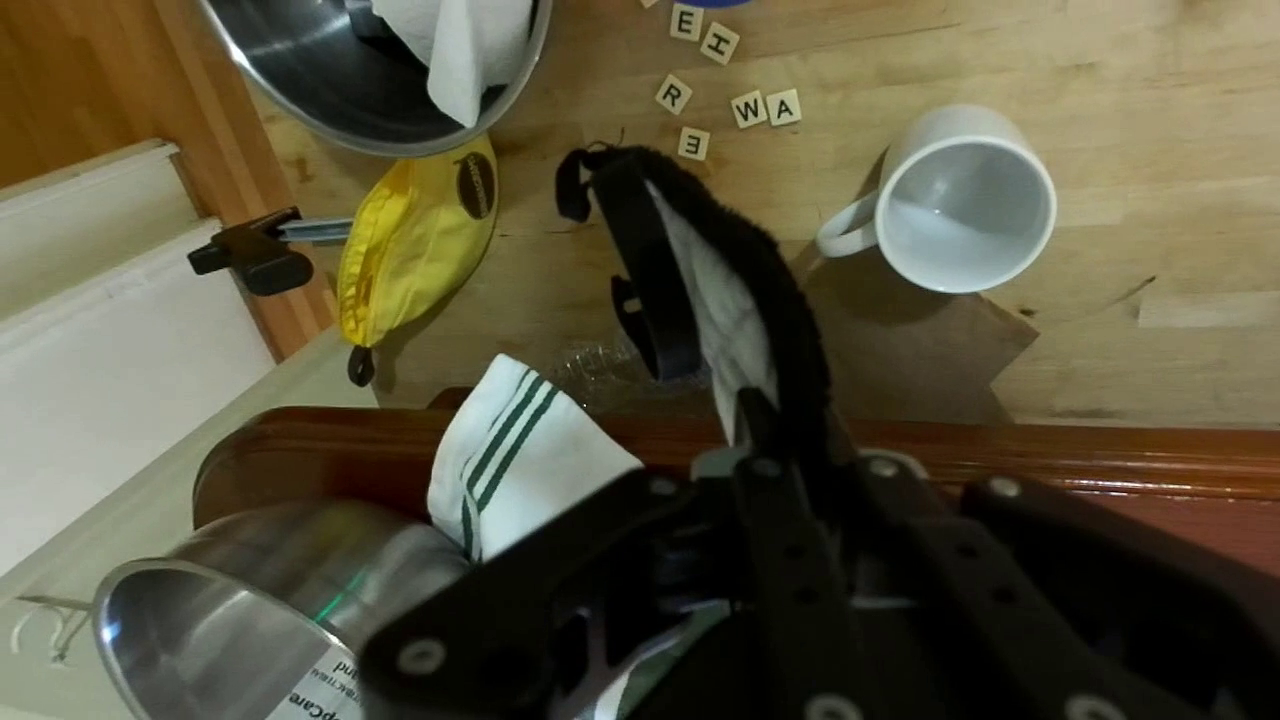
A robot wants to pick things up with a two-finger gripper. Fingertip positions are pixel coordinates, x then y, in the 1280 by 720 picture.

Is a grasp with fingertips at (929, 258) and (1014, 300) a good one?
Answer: No

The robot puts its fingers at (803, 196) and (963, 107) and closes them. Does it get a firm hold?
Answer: No

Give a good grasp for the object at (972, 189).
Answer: [[872, 199], [1040, 151]]

